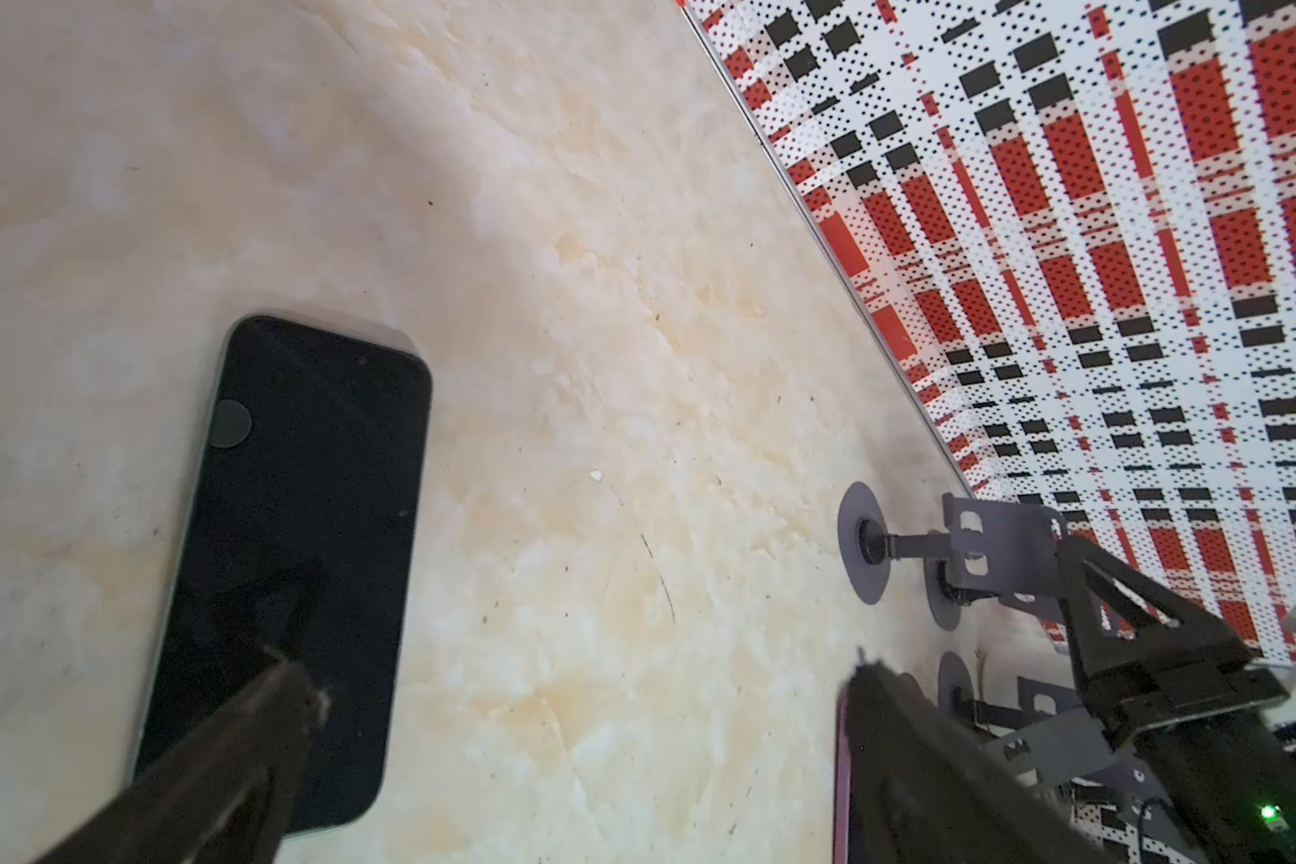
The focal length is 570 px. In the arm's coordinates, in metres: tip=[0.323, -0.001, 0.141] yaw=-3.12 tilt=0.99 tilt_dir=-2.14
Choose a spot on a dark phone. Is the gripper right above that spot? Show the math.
Dark phone: pixel (296, 547)
Going straight down, the gripper lands at: (318, 638)
Offset right in the picture ≈ -0.010 m
Offset up in the picture ≈ 0.026 m
Picture right, in the arm's axes = (cos(yaw), sin(yaw)) = (cos(-3.12), sin(-3.12)) = (-1.000, -0.022)
Picture up, in the arm's axes = (-sin(yaw), cos(yaw)) = (0.022, -1.000)
Move = offset right × picture right + offset up × picture up = -0.010 × (-1.000, -0.022) + 0.026 × (0.022, -1.000) = (0.011, -0.026) m
New position = tip + move = (0.323, -0.001) + (0.011, -0.026) = (0.334, -0.027) m
Length of the move = √(0.011² + (-0.026)²) = 0.028 m
Lined up (within 0.02 m)? 0.028 ≥ 0.02, so no
